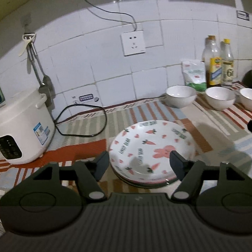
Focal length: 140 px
I want to know how far the spot at pixel x=197, y=185 is from the camera. (in inches) Reply in plain English.

The range from the camera to the spot at pixel x=197, y=185 is 2.6 in.

If you measured from the camera, how much farther would the socket at x=133, y=43 be than the rice cooker at x=20, y=128, in inches? Reply in plain English.

Relative to the rice cooker at x=20, y=128, the socket at x=133, y=43 is further back by 5.5 in.

Can you tell how far the striped cloth at x=89, y=124 is from the camera, in inches? Reply in plain English.

The camera is separated from the striped cloth at x=89, y=124 by 21.5 in.

The spot at pixel x=86, y=82 is how far from the camera, in inches? Reply in plain English.

Along the camera's viewing axis, the spot at pixel x=86, y=82 is 22.1 in out.

Which is the more distant of the spot at pixel x=228, y=129 and the spot at pixel x=171, y=83? Reply in plain English.

Between the spot at pixel x=228, y=129 and the spot at pixel x=171, y=83, the one lying at greater depth is the spot at pixel x=171, y=83.

Give me the depth of the spot at pixel x=64, y=140. (in inches) Reply in plain English.

The range from the camera to the spot at pixel x=64, y=140 is 19.6 in.

Compute the depth of the spot at pixel x=85, y=145 in camera coordinates. (in inches) Reply in plain English.

The camera sees the spot at pixel x=85, y=145 at a depth of 17.9 in.

How far back from the lens is the spot at pixel x=168, y=12, in inches? Reply in plain English.

Seen from the camera, the spot at pixel x=168, y=12 lies at a depth of 16.8 in.

